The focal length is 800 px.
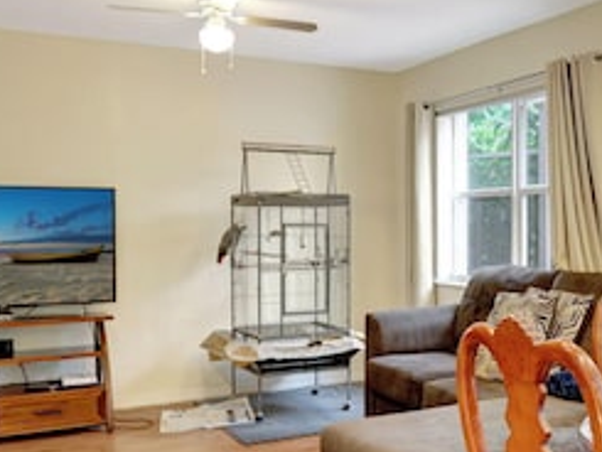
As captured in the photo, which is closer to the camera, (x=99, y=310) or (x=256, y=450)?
(x=256, y=450)

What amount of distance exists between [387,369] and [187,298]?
206 centimetres

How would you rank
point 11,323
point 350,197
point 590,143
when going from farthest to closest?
point 350,197, point 11,323, point 590,143

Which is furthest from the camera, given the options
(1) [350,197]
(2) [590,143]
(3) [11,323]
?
(1) [350,197]

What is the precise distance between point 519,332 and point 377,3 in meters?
3.63

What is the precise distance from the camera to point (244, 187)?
6162 mm

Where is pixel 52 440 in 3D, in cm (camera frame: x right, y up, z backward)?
(-137, -124, -515)

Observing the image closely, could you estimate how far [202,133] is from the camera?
19.8ft

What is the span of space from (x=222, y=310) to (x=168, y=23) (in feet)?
6.82

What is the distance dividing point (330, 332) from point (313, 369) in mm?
274

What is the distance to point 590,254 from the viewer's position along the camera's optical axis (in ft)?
13.7

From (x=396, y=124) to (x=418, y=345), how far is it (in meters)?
2.33

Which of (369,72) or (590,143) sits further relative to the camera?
(369,72)

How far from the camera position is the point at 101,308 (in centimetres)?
584

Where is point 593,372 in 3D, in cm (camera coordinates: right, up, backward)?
(41, -21, -107)

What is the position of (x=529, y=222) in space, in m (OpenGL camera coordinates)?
(1.51, 0.02, -5.14)

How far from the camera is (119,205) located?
588 centimetres

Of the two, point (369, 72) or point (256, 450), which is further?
point (369, 72)

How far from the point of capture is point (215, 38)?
13.2 feet

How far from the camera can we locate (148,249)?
5949mm

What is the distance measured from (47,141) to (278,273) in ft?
5.80

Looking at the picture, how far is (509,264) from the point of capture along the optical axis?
17.1 ft

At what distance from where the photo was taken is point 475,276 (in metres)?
4.97
